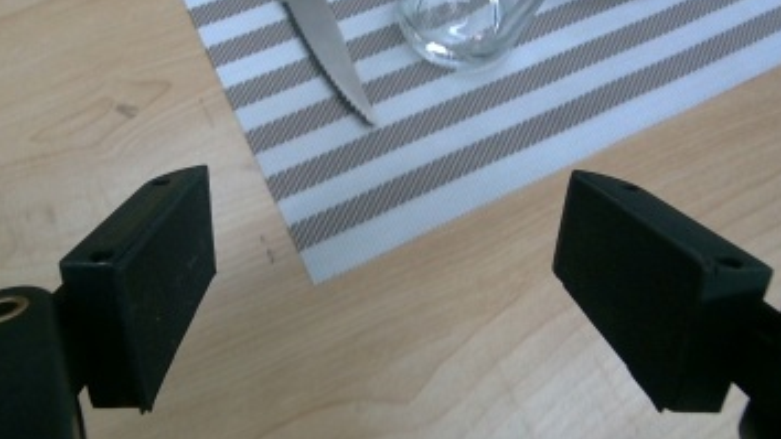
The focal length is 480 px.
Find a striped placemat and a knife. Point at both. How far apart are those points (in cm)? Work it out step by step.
Striped placemat: pixel (537, 106), depth ~ 21.5 cm
Knife: pixel (316, 23), depth ~ 21.9 cm
Difference in the image plane ~ 10.7 cm
Depth difference = 21.9 - 21.5 = 0.4 cm
Distance = sqrt(difference in the image plane**2 + depth difference**2) = sqrt(10.7**2 + 0.4**2) = 10.7 cm
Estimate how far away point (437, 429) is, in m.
0.177
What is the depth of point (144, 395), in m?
0.072
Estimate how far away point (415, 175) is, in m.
0.203
